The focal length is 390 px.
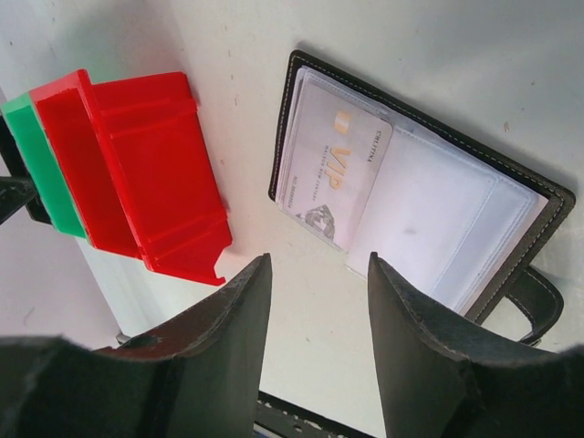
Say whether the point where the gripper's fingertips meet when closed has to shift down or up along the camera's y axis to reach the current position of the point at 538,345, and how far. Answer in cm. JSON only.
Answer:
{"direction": "down", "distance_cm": 4.5}

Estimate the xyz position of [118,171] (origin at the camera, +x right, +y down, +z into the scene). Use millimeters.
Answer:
(-115, -32, 270)

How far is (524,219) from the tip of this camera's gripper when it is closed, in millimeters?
89

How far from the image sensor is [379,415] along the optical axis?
29.9 cm

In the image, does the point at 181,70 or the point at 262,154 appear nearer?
the point at 262,154

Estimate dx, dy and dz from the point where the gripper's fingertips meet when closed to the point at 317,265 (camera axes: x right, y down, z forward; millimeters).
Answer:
(8, 17, 134)

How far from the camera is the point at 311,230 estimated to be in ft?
0.830

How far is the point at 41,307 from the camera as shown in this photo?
0.781 metres

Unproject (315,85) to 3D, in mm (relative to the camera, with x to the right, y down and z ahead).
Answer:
(12, -70, 207)

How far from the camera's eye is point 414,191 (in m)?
0.189

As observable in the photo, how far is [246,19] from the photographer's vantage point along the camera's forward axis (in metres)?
0.240

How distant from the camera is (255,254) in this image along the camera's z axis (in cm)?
33.5

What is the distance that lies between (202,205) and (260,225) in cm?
5.1

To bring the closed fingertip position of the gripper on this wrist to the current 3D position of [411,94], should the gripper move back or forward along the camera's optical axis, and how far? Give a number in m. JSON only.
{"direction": "forward", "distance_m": 0.033}

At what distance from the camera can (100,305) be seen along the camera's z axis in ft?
2.784

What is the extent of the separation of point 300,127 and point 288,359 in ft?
0.763

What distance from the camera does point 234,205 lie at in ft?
1.081

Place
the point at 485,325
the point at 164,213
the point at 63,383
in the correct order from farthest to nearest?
the point at 164,213 → the point at 485,325 → the point at 63,383

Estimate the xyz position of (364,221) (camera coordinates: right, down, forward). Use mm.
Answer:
(41, 1, 219)

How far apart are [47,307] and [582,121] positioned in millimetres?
893

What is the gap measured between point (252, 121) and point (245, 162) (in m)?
0.034

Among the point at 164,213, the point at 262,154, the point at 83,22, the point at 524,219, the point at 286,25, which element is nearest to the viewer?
the point at 524,219

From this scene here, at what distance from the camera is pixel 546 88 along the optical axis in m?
0.142

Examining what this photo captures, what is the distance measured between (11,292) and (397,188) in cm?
80.7

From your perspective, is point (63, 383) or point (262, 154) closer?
point (63, 383)

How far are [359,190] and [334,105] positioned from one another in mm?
47

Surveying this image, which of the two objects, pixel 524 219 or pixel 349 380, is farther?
pixel 349 380
